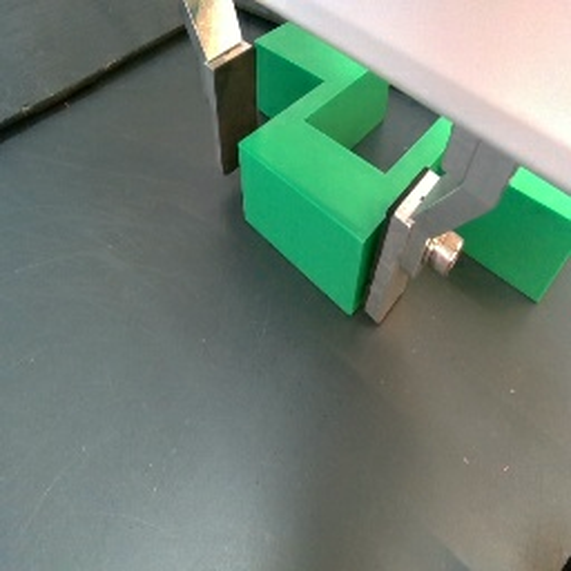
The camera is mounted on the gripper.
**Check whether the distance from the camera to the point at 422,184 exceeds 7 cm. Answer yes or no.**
yes

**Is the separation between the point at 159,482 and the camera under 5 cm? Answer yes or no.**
no

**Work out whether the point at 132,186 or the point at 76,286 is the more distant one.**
the point at 132,186

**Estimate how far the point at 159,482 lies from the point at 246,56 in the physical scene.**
approx. 12.8 cm

